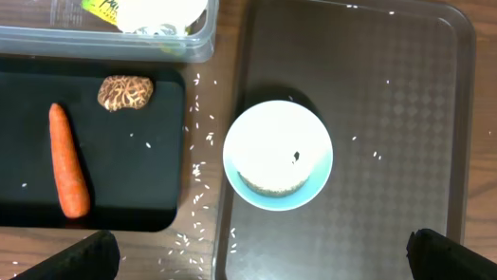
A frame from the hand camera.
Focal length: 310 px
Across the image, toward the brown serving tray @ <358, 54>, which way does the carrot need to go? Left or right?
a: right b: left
a
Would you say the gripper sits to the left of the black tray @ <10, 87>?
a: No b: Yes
a
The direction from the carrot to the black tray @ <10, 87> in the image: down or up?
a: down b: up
b
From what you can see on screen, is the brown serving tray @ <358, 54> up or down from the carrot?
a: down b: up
b
